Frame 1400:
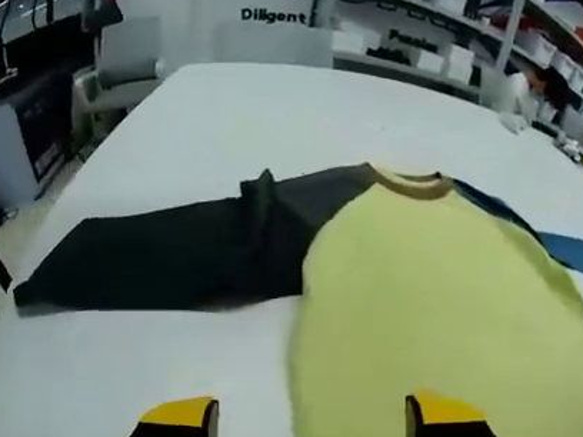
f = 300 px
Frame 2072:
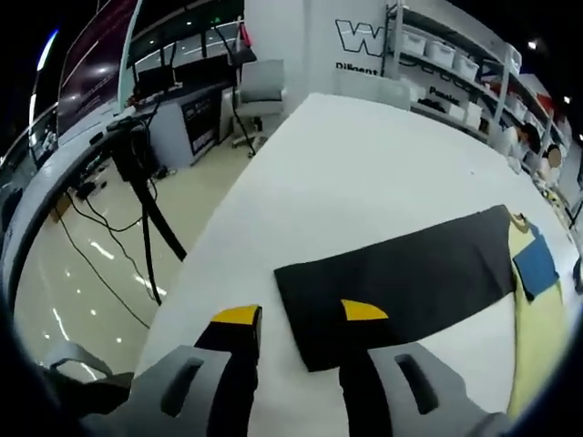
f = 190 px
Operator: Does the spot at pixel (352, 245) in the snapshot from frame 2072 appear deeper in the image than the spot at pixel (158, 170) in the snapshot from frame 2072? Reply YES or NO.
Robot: NO.
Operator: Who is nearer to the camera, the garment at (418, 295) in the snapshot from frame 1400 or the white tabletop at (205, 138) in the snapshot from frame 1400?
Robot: The garment.
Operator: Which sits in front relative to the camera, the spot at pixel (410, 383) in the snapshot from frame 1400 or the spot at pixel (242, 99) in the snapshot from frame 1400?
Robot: The spot at pixel (410, 383) in the snapshot from frame 1400.
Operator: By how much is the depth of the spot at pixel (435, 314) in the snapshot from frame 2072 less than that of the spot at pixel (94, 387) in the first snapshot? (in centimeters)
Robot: 2.6 cm.
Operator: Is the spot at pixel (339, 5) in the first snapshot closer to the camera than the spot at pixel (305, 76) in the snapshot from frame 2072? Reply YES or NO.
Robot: NO.
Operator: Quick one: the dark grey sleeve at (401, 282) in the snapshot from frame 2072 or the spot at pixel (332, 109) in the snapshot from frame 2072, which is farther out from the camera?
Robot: The spot at pixel (332, 109) in the snapshot from frame 2072.
